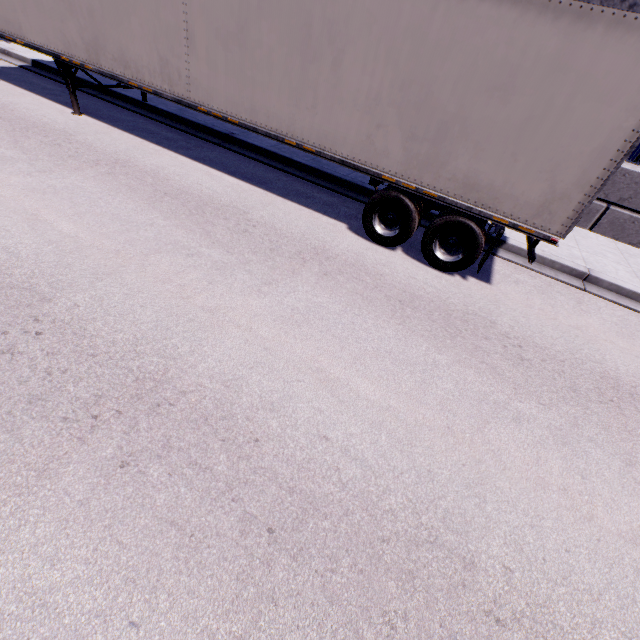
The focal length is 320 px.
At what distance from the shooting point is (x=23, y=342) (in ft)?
10.5

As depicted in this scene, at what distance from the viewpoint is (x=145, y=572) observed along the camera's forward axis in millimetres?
2131

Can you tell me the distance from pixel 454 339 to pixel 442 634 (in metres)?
3.36

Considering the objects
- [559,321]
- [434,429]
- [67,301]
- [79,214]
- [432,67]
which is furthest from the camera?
[559,321]

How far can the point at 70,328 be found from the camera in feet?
11.3

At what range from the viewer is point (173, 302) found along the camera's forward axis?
161 inches

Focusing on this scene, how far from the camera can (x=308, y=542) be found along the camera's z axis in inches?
96.5

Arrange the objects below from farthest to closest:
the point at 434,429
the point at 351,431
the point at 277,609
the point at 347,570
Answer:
the point at 434,429 → the point at 351,431 → the point at 347,570 → the point at 277,609

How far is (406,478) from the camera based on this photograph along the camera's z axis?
2.99 m

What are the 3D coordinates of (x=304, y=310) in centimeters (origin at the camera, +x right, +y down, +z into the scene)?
(-22, -13, 452)

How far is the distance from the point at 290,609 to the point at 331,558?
0.41 meters

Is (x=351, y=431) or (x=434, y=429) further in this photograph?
(x=434, y=429)

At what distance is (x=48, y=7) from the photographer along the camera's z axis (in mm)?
7148

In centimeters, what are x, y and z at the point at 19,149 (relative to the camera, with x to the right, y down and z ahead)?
(-603, -342, 642)

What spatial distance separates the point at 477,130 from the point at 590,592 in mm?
5582

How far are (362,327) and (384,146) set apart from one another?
3.33 metres

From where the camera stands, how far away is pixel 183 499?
2488mm

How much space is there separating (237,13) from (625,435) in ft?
28.4

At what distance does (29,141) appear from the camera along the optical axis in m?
6.80

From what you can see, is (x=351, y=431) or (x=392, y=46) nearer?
(x=351, y=431)

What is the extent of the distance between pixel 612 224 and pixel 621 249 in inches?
36.7

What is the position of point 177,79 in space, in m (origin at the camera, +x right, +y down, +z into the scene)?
(-2.96, -4.99, 6.64)

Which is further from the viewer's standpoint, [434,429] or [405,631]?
[434,429]
